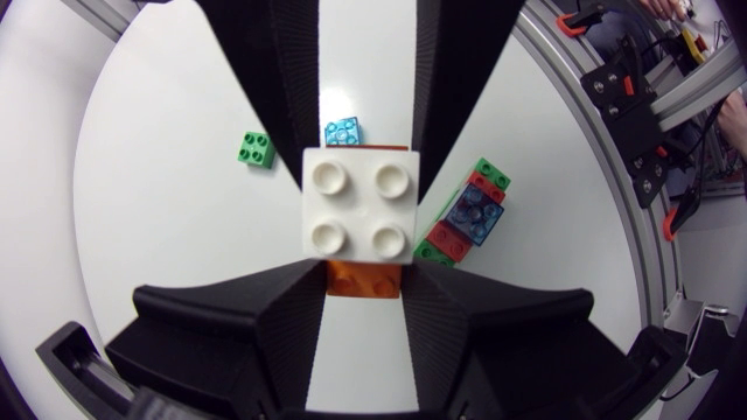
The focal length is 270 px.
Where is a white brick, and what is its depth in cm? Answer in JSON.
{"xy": [358, 207], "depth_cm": 7.1}
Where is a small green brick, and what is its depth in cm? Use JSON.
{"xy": [253, 148], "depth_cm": 24.5}
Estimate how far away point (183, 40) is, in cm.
32.7
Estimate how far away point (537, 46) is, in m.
0.220
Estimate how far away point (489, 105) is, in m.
0.237
